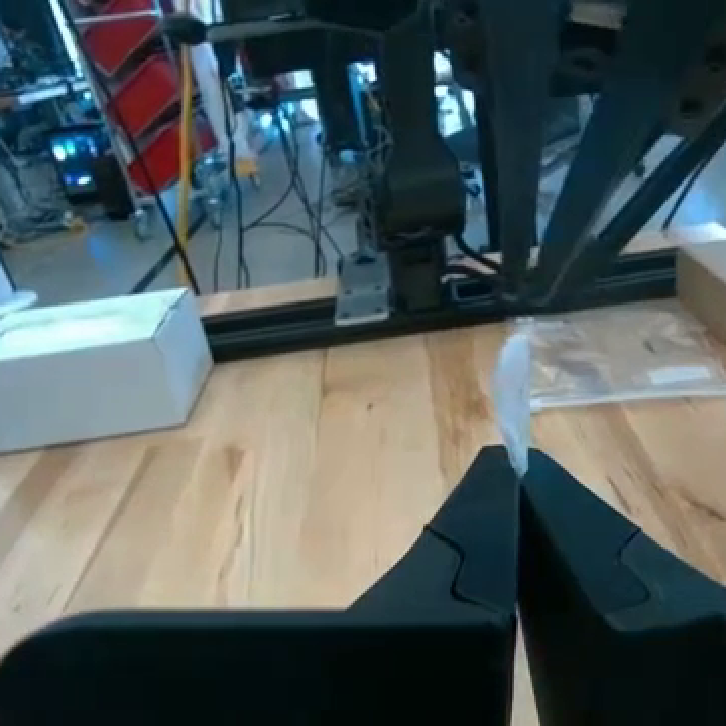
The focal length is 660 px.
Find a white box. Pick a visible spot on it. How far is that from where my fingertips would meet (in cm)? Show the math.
Where the fingertips would meet: pixel (515, 483), depth: about 11.0 cm
White box: pixel (79, 372), depth: about 48.3 cm
Ahead = object depth - fingertip depth = 48.3 - 11.0 = 37.3 cm
Right of the fingertips: about -28.9 cm
Down from the fingertips: about -1.7 cm
Total distance = sqrt(ahead^2 + right^2 + down^2) = sqrt(37.3^2 + (-28.9)^2 + (-1.7)^2) = 47.2 cm
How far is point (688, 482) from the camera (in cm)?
39.4
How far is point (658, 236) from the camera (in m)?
0.710
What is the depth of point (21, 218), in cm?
361.3
